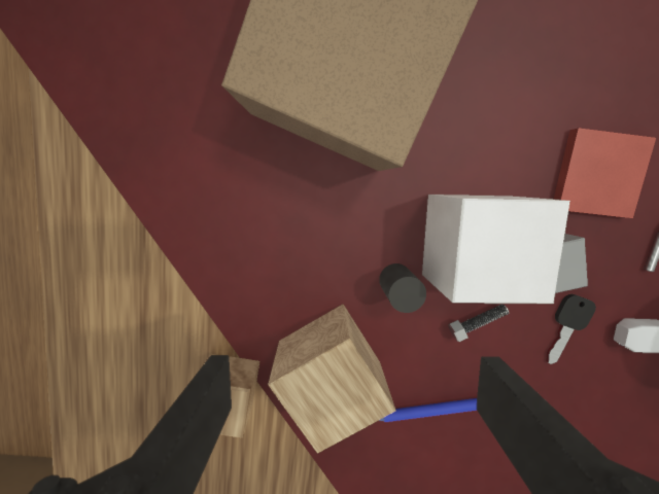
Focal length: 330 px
From the end effector fingertips to the cap at pixel 403,288 it is 73 mm.
The off-center distance of the block at pixel 494,247 from the gripper centerline is 72 mm to the right.
Weighing the key at pixel 569,322 against the pen at pixel 431,410, the one closer to the hand is the pen.
The sideways correction needed to align the end effector with the cube at pixel 330,380 is 10 mm to the left.
The alignment correction needed for pixel 535,1 in the tool frame is 109 mm to the right and 182 mm up.
The block at pixel 494,247 lies ahead of the gripper tips, along the gripper axis, by 42 mm.
Along the tool axis, the cube at pixel 330,380 sits beyond the tool tip by 43 mm.
To line the gripper up with the tile at pixel 603,172, it should move 160 mm to the right and 85 mm up.
